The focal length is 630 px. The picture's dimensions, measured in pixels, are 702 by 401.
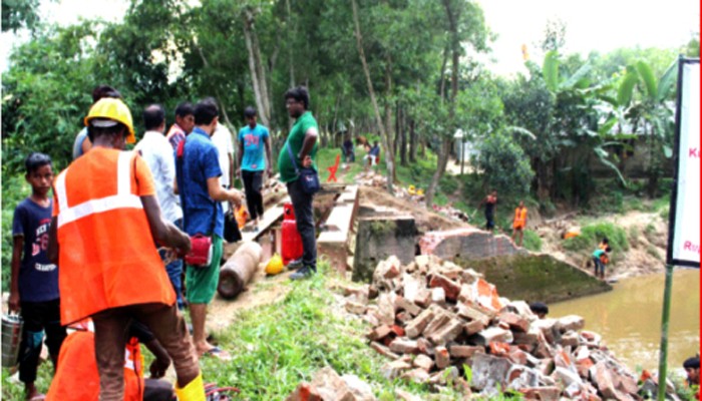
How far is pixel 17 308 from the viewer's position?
162 inches

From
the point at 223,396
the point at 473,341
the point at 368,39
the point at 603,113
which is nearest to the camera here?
the point at 223,396

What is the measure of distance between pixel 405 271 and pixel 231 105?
68.8 ft

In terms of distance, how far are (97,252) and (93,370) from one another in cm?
60

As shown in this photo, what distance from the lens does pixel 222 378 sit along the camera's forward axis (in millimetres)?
4062

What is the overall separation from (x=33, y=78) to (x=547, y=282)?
43.5 ft

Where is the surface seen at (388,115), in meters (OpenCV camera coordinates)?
(1.42, -3.21, 23.75)

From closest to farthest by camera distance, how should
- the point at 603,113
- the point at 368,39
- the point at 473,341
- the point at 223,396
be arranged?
1. the point at 223,396
2. the point at 473,341
3. the point at 368,39
4. the point at 603,113

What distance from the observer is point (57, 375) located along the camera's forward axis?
291 cm

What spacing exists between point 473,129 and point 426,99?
1.92 m

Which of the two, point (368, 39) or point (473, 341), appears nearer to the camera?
point (473, 341)

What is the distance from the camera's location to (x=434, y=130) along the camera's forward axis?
21.1 metres

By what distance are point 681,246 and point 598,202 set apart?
24.1 metres

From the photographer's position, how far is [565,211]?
1051 inches

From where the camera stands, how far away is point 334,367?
179 inches

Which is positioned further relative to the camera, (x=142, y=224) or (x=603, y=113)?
(x=603, y=113)

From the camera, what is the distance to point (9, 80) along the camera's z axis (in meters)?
14.3

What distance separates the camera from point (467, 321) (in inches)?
210

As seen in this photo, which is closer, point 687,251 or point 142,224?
point 142,224

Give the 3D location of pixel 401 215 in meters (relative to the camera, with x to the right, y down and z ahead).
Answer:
(1.06, 0.30, 13.09)

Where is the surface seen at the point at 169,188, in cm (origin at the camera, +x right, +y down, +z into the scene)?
(-132, -8, 456)

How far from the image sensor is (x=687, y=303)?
17547 mm

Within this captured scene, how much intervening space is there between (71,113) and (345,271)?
11796 millimetres
